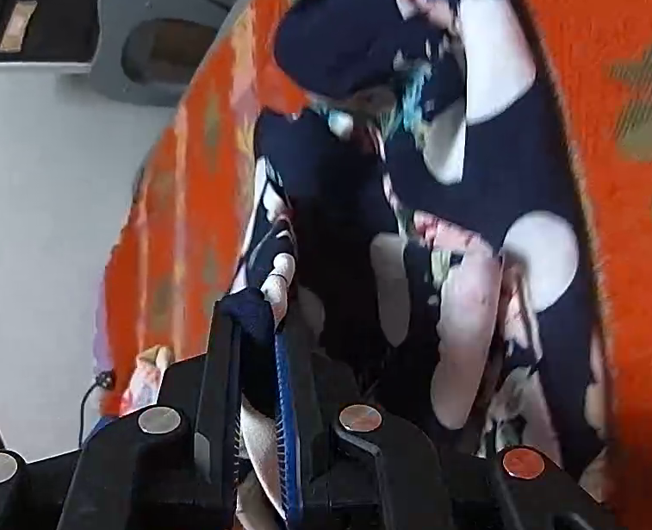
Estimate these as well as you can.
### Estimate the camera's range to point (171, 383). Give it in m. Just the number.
0.092

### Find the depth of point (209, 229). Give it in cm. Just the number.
45.9

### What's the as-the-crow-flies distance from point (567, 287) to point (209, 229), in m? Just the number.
0.379

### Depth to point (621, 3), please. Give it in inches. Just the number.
4.3

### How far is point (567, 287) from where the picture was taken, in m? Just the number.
0.117

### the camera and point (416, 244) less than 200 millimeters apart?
yes

